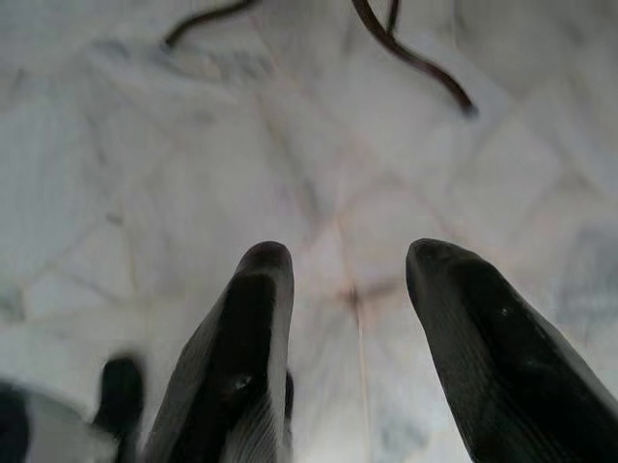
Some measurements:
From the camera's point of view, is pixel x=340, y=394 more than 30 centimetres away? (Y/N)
Y

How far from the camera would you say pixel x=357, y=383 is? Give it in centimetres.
65.2 centimetres or so.

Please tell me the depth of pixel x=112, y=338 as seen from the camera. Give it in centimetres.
Depth: 67.1 centimetres.

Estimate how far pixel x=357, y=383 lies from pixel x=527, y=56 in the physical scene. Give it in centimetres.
Just about 76.2 centimetres.

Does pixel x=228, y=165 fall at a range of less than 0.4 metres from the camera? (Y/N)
N

